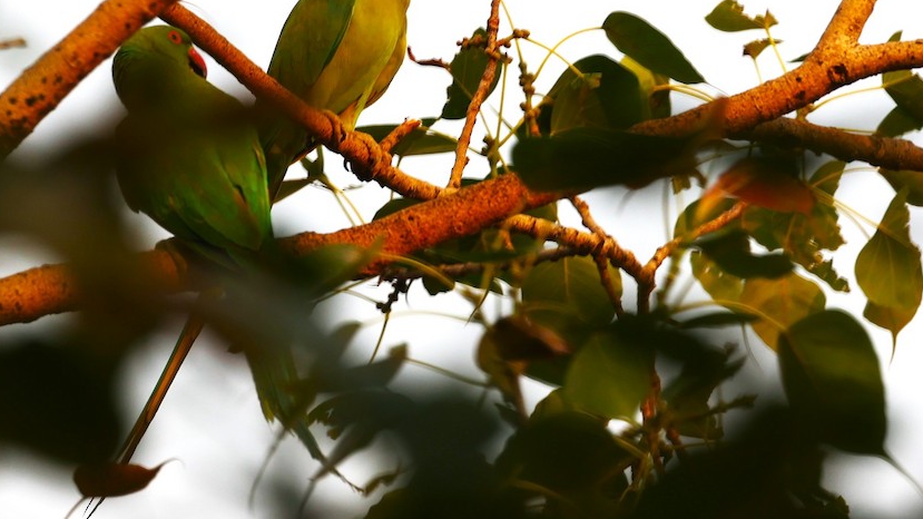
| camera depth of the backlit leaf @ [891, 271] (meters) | 1.1 |
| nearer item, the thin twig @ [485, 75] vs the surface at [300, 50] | thin twig @ [485, 75] |
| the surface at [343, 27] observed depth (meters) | 1.7 |
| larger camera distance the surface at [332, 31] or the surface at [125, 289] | surface at [332, 31] |
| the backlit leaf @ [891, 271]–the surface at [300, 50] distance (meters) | 0.8 |
